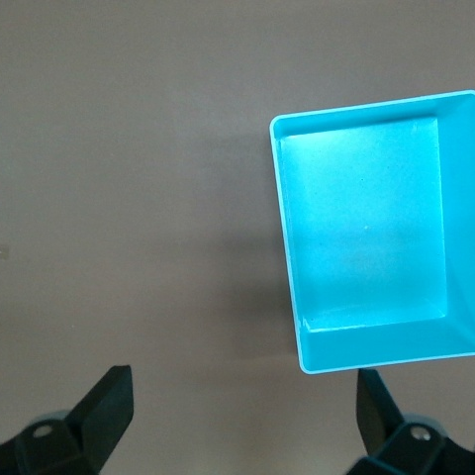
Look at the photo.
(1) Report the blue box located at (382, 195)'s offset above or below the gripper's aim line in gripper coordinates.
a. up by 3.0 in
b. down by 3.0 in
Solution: a
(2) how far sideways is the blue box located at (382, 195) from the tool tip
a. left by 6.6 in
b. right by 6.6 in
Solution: b
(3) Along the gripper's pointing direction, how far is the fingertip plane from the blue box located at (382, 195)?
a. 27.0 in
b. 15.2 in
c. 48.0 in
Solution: b
